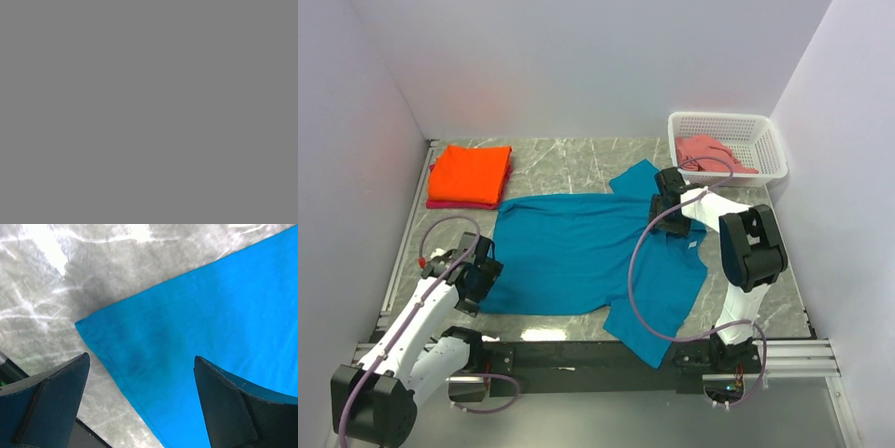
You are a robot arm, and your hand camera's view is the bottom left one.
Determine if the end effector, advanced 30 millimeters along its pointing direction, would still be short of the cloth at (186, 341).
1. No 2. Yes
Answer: 2
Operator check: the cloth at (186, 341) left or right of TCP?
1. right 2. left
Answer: 1
